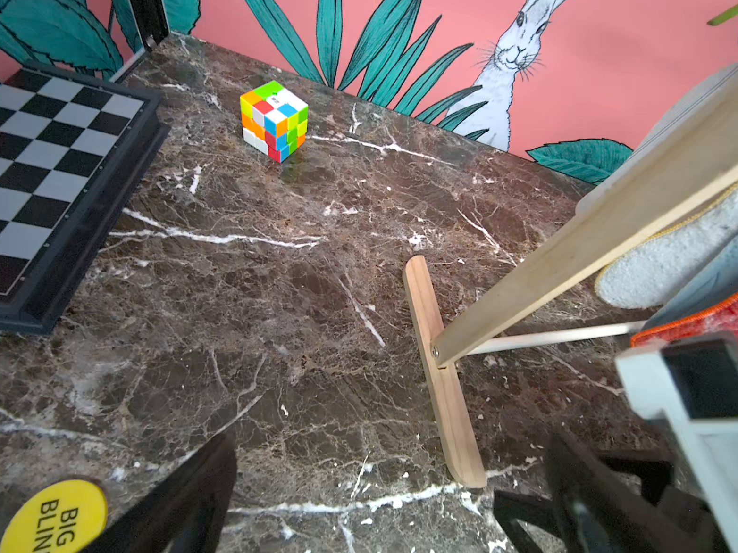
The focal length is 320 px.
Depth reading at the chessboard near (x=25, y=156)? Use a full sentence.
The photo places the chessboard near (x=25, y=156) at a depth of 0.289 m.
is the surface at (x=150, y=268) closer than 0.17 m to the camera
No
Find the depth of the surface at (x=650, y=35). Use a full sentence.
The surface at (x=650, y=35) appears at a camera distance of 0.424 m.
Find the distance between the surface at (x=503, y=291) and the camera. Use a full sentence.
The surface at (x=503, y=291) appears at a camera distance of 0.221 m.
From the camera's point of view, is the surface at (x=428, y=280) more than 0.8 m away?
No
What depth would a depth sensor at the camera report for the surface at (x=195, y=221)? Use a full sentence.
The surface at (x=195, y=221) appears at a camera distance of 0.341 m.
